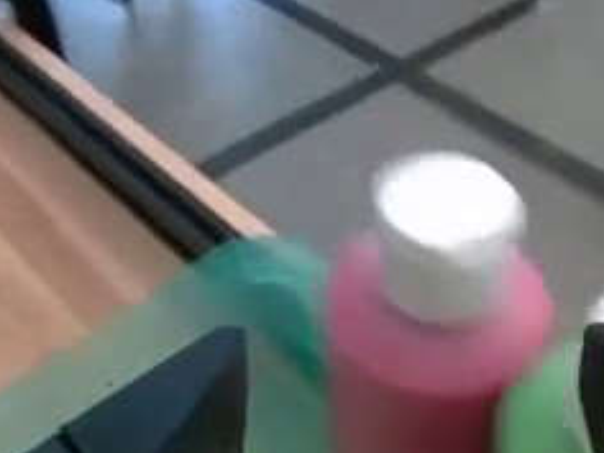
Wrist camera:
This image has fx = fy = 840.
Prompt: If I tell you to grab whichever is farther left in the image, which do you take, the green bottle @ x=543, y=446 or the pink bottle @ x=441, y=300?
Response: the pink bottle

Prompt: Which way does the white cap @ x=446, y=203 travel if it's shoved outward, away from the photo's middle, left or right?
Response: right

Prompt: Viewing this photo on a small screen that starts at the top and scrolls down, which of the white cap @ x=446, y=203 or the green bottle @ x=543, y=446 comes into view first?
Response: the white cap

